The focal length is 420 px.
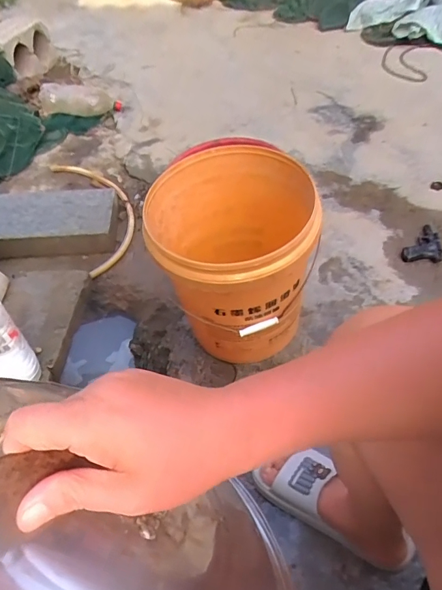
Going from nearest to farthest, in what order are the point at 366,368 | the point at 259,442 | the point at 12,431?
the point at 12,431
the point at 259,442
the point at 366,368

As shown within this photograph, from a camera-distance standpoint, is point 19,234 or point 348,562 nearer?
point 348,562

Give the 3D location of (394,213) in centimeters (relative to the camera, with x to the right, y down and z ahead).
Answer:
(54.3, -25.3, 129.8)

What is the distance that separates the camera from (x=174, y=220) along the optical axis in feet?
2.967

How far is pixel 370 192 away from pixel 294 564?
1.101 metres

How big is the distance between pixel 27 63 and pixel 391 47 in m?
1.738

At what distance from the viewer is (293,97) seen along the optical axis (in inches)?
75.23

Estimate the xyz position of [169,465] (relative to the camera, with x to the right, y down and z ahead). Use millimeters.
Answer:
(-27, 91, 222)

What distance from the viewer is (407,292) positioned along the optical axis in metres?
1.073

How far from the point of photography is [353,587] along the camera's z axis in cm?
65.7

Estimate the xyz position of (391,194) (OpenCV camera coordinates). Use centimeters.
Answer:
(56.9, -33.6, 138.6)

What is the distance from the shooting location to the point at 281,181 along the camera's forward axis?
0.906 m

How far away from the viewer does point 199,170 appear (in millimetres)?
844

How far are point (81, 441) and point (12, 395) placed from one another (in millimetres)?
167

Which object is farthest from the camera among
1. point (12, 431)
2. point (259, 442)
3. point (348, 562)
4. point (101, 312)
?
point (101, 312)

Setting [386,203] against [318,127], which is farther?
[318,127]

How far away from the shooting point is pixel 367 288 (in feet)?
3.569

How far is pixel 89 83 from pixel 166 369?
1.607 m

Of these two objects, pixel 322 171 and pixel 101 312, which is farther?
pixel 322 171

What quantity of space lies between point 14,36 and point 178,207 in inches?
55.51

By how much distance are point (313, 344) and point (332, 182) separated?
693 mm

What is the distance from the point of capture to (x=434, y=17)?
209.7cm

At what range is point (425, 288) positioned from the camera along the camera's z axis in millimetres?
1081
